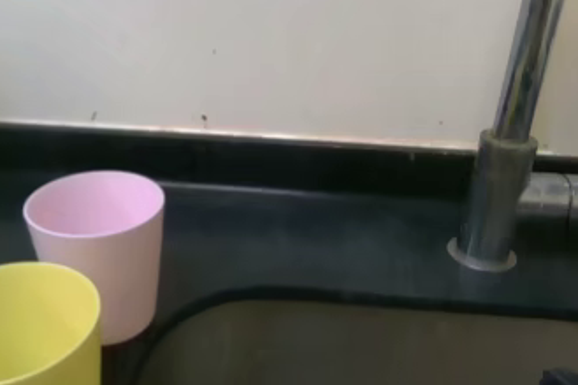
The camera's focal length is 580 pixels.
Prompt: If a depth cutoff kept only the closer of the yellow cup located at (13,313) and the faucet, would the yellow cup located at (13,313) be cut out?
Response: No

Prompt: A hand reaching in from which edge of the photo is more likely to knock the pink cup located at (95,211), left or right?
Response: Left

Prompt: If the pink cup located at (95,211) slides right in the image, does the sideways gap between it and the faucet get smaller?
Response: Yes

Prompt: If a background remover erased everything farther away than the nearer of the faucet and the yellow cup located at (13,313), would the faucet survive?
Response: No

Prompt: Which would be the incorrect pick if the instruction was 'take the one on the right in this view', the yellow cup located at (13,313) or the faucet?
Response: The yellow cup

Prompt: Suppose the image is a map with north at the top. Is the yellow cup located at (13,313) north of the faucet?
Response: No

